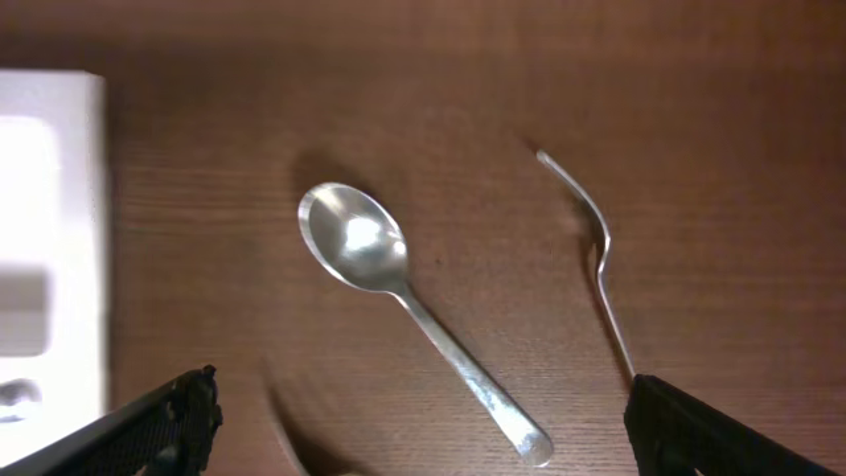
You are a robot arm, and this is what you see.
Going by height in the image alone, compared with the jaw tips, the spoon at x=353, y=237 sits higher.
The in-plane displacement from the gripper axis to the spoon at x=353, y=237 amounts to 3.5 cm to the left and 2.4 cm down.
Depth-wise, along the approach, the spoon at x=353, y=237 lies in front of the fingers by 13.4 cm.
